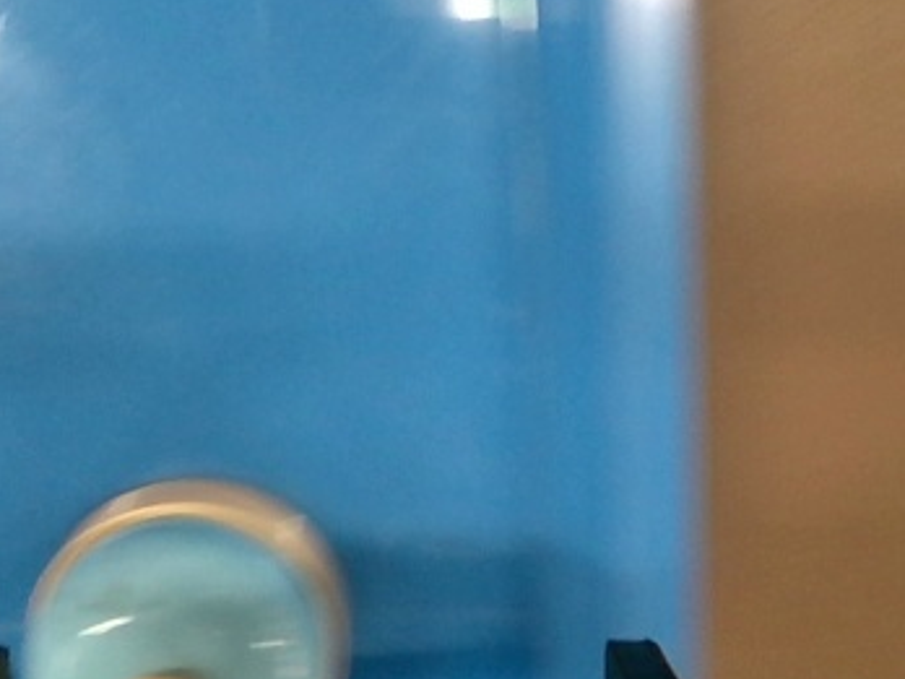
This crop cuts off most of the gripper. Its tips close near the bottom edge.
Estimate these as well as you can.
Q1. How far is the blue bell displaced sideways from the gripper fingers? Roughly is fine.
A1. left 24 mm

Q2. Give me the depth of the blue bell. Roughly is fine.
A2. 183 mm

